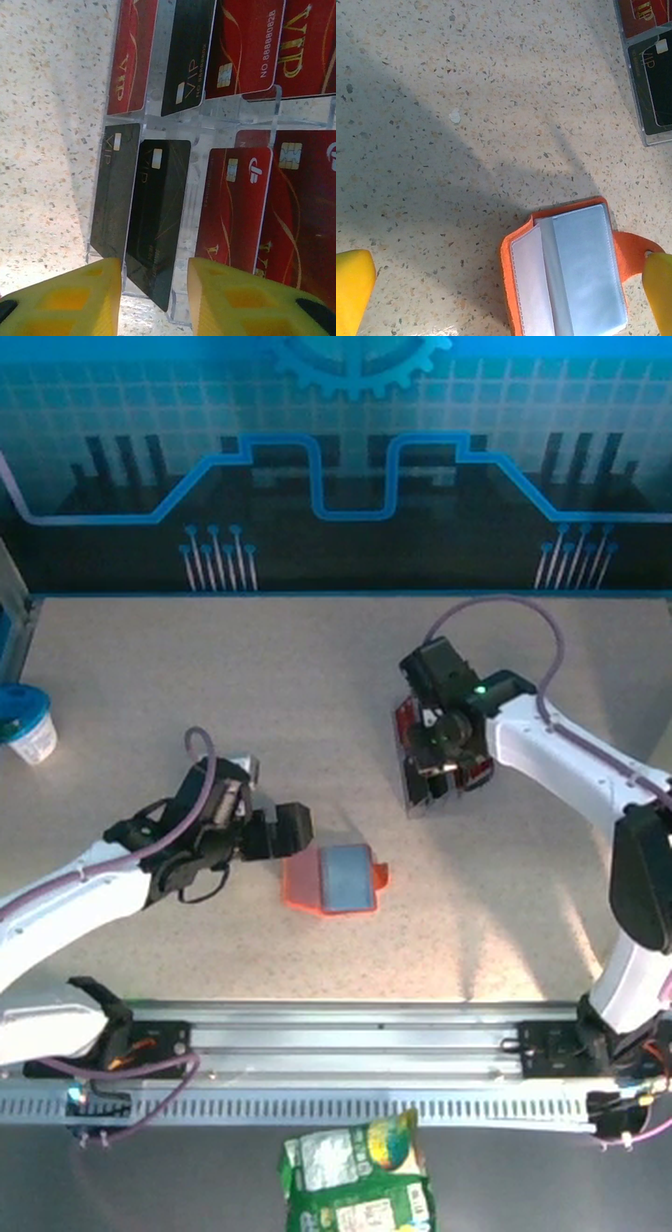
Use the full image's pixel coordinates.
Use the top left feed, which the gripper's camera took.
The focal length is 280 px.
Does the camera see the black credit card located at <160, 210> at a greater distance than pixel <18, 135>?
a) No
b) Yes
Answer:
a
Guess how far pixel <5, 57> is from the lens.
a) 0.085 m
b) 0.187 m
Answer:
b
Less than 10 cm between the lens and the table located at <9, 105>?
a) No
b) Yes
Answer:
a
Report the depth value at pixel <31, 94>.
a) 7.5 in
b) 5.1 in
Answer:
a
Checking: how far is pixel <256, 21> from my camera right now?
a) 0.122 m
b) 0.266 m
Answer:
a
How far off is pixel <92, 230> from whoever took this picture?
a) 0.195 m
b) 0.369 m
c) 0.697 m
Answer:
a
